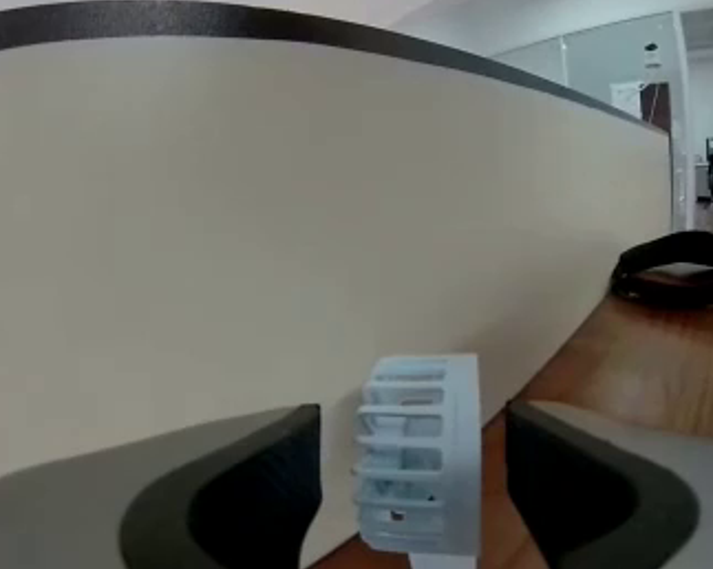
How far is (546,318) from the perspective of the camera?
275mm

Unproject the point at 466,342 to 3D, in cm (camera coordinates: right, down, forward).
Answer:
(7.1, 4.0, 21.1)

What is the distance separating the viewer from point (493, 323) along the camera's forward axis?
8.87 inches

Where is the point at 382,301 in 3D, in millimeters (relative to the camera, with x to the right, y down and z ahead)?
(13, 8, 167)

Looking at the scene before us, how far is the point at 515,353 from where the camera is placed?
0.25m

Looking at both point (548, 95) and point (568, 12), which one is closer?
point (548, 95)

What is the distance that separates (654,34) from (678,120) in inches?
36.10

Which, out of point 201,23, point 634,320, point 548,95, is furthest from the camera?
point 634,320

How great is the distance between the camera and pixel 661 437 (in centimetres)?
4.9

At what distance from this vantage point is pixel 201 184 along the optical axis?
11.4cm

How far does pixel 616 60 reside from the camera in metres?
2.27

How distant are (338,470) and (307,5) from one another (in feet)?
14.74

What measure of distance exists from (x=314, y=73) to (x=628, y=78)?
3.96 meters

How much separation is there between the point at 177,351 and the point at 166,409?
0.90 inches

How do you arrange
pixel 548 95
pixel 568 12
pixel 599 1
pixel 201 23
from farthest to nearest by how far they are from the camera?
pixel 568 12, pixel 599 1, pixel 548 95, pixel 201 23

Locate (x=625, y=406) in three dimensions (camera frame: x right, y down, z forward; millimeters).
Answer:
(204, 104, 204)

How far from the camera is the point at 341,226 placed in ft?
0.48

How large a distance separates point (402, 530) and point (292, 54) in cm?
17.2

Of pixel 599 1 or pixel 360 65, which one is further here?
pixel 599 1

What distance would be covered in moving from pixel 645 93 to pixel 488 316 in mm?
1795

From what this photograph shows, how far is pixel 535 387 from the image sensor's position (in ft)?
0.85

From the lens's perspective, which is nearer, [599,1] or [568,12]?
[599,1]

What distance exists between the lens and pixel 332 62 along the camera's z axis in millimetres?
130
